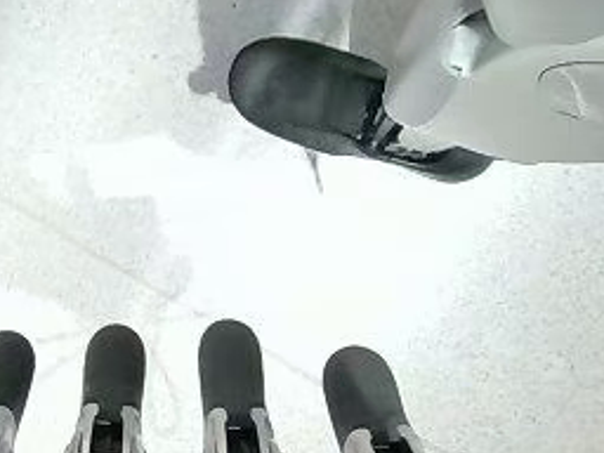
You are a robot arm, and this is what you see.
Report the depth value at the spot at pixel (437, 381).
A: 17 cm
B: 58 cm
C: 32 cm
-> B
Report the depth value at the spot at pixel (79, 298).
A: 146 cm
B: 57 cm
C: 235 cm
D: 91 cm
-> B
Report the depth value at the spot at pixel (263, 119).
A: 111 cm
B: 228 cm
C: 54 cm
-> C
